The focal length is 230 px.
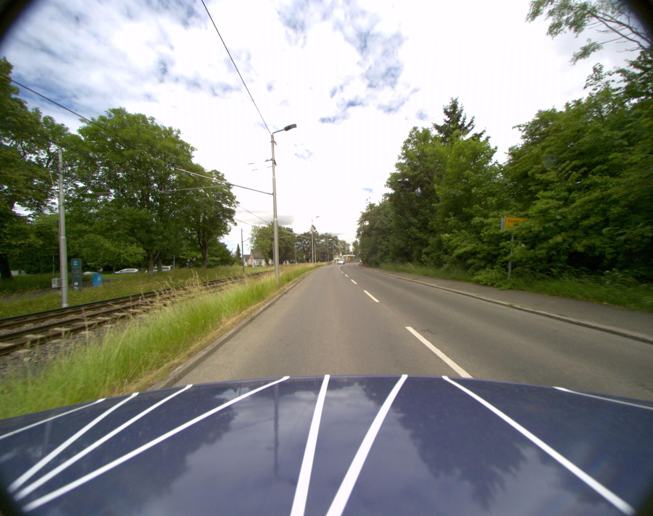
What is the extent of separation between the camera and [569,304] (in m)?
6.63

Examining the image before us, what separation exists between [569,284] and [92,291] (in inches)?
1062

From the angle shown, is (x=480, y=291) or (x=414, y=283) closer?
(x=480, y=291)

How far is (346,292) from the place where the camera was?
11.5 m

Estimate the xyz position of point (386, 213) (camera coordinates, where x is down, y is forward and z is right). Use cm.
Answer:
(-657, 3195, 812)

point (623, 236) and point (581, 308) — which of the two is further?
point (581, 308)

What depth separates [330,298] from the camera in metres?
9.70

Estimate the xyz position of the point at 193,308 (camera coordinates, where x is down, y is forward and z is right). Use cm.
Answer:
(110, 532, -312)

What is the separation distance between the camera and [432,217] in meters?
19.6

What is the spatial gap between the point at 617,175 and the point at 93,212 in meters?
35.3

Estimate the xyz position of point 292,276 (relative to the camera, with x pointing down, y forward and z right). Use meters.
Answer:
(1.12, 16.40, -2.56)

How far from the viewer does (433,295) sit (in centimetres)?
1001

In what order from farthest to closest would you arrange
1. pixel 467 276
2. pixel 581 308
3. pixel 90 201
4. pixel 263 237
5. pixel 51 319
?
pixel 263 237 → pixel 90 201 → pixel 467 276 → pixel 51 319 → pixel 581 308

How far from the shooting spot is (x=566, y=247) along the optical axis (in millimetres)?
7376

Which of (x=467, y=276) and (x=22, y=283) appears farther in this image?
(x=22, y=283)

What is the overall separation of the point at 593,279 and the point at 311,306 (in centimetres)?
919

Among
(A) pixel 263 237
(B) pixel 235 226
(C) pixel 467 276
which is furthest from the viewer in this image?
(A) pixel 263 237

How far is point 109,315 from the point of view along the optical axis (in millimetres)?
9004

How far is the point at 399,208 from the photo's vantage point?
69.0 ft

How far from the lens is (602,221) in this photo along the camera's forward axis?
655 centimetres

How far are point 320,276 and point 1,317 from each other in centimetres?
1884

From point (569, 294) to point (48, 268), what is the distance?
2713 inches

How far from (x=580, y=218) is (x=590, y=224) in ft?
1.11
